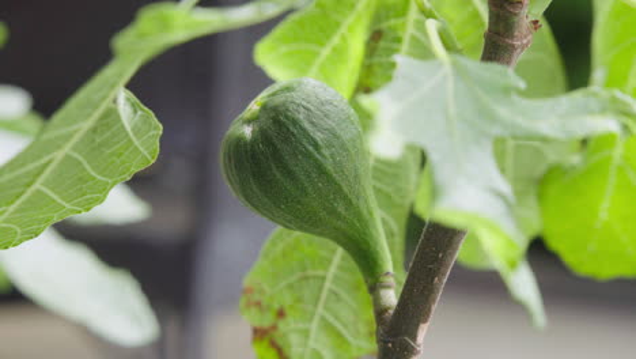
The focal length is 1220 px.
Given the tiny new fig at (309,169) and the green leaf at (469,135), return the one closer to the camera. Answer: green leaf
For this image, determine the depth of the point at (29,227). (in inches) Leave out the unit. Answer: 12.8
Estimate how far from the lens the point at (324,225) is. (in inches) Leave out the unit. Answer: 12.9
